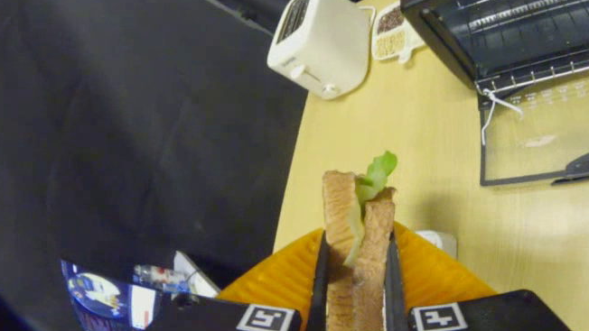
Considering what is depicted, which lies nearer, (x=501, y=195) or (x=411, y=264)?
(x=411, y=264)

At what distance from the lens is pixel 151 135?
2.184ft

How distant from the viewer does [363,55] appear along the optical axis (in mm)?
504

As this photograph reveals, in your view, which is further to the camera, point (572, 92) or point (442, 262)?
point (572, 92)

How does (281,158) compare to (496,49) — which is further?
(281,158)

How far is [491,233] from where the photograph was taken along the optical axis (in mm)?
264

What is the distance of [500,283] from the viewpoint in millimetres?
229

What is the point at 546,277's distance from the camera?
19.0cm

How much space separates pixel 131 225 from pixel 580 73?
0.931 meters

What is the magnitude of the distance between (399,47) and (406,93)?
103 millimetres

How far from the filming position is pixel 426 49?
17.14 inches

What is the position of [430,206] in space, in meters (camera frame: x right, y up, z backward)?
(0.170, -0.066, -0.344)

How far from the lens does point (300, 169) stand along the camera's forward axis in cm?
60.1

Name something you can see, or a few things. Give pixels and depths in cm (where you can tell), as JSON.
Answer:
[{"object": "orange ridged plate", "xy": [445, 278], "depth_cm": 8.8}, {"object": "wire rack", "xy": [567, 62]}, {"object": "white pop-up toaster", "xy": [321, 39], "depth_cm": 42.3}, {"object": "sandwich", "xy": [358, 228], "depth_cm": 12.9}]

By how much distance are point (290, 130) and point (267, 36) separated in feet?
1.124

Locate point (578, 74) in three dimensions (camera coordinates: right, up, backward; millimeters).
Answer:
(336, 109, -205)

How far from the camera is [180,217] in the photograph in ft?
2.320

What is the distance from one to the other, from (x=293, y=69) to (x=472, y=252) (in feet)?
1.398
